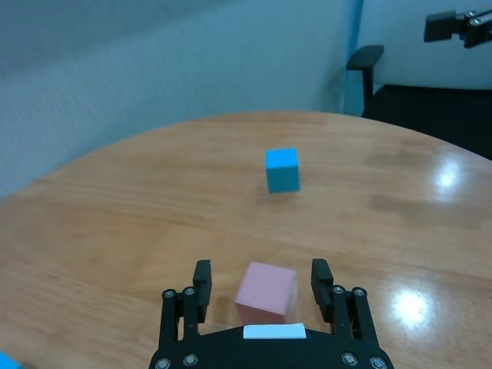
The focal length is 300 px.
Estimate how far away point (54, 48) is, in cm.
37.0
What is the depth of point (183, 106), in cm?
56.5
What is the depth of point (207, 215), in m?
0.283
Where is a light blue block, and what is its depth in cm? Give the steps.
Position in the image: (280, 161)
Edge pixels: (280, 148), (284, 191)
Size in the image = √((284 - 280)² + (191 - 148)²) = 43 px
Actual size ≈ 4.1 cm
Distance from the camera = focal length · actual size / size in the image = 300 · 4.1 / 43 = 28.6 cm
